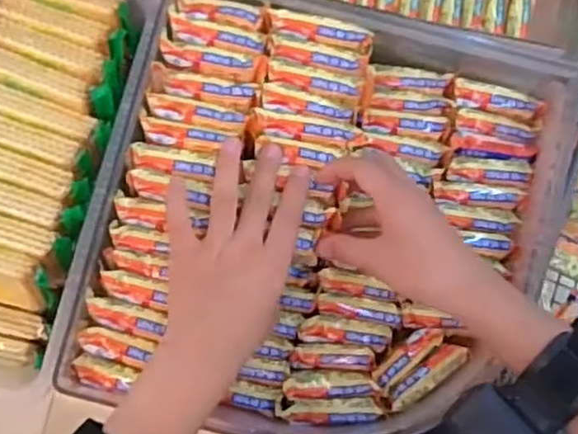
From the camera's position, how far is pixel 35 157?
1.476ft

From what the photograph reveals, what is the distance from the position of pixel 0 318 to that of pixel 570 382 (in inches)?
15.14

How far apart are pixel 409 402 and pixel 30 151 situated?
31.9 centimetres

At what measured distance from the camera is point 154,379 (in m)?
0.374

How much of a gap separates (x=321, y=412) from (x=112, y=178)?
8.87 inches

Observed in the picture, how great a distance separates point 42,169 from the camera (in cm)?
44.8

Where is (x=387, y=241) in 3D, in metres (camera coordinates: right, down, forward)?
(0.063, 0.015, 0.413)

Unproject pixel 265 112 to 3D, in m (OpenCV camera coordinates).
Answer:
(-0.017, -0.074, 0.466)

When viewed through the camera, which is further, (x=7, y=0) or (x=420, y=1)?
(x=420, y=1)

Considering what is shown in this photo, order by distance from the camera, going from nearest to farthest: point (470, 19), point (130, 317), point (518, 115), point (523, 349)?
point (523, 349), point (130, 317), point (518, 115), point (470, 19)

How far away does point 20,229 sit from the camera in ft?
1.454

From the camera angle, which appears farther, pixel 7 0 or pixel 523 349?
pixel 7 0

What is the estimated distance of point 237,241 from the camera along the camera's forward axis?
425 millimetres

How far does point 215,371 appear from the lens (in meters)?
0.383

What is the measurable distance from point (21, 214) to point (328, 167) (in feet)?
0.679

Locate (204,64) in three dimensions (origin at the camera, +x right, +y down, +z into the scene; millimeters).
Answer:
(-60, -107, 469)

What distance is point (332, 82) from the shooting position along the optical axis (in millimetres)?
469

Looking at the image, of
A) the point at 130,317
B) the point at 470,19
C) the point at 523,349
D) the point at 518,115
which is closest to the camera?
the point at 523,349

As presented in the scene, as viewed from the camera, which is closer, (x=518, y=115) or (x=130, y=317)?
(x=130, y=317)

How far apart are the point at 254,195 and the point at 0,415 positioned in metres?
1.305

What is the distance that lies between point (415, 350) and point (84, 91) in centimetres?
30.0

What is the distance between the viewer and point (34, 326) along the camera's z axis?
1.564 feet

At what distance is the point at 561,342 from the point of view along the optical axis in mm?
354
